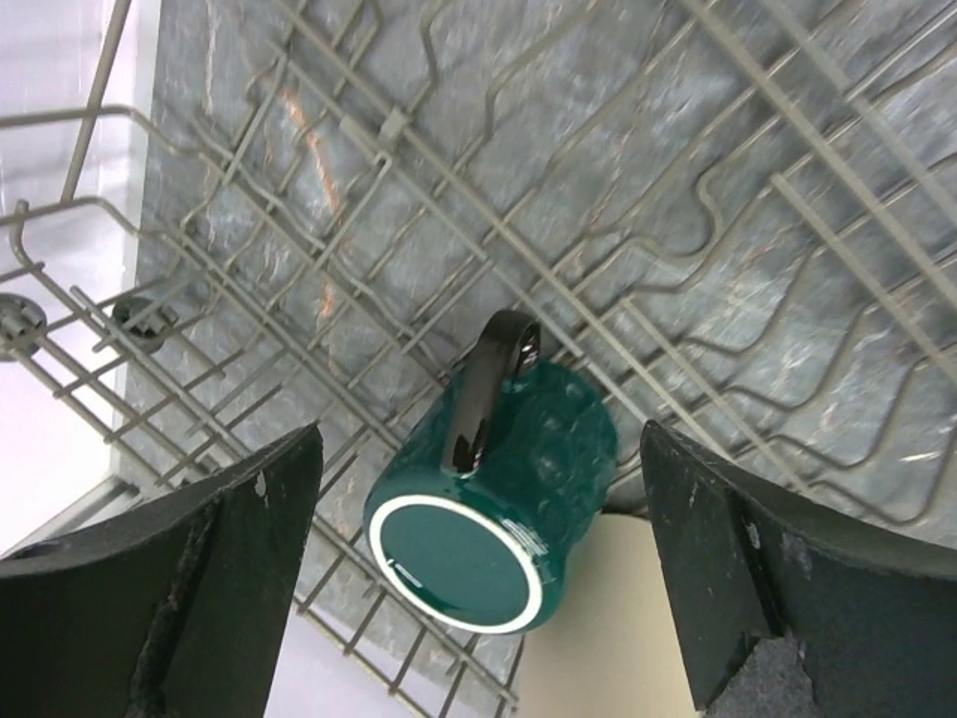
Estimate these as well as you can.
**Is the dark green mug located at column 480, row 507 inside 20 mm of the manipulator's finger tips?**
No

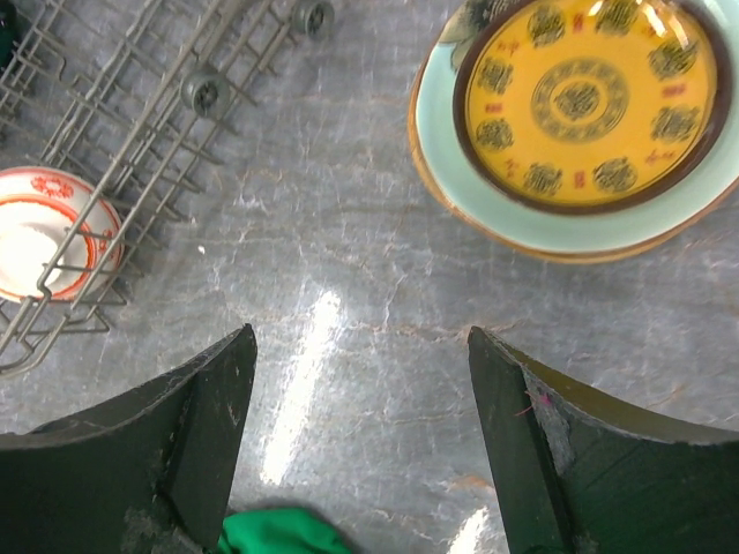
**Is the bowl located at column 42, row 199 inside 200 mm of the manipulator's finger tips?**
No

